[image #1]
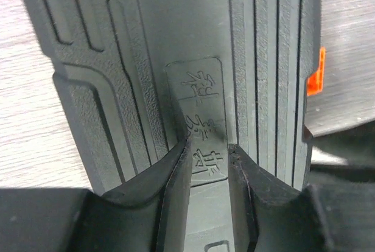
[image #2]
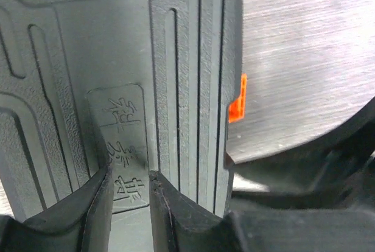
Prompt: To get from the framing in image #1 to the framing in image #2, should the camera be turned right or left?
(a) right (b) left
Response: a

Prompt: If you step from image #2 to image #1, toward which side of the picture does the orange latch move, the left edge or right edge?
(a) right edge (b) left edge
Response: a

